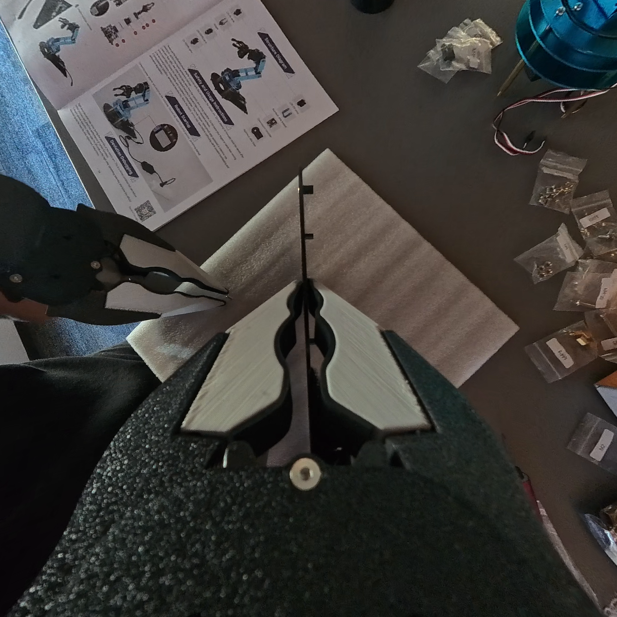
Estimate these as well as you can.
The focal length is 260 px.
Query: i need the depth for the white foam sheet at (384, 267)
Result: around 27.8 cm
Query: what's the real distance the blue round assembly at (567, 40) to the white foam sheet at (384, 267)
Result: around 23.2 cm
Query: From this vantage point, how far off is the grey table at (417, 133)?
Result: around 29.3 cm
Query: distance from camera to the thin black metal plate at (303, 227)?
Result: around 15.5 cm
Query: Who is nearer to the camera, the spot at pixel (460, 89) or the blue round assembly at (567, 40)?
Result: the blue round assembly at (567, 40)
Query: How far is the spot at pixel (535, 495) from where the picture was taken?
Result: around 24.8 cm
Query: Is distance camera to the open instruction booklet at (167, 100) smaller than 70 cm?
Result: yes
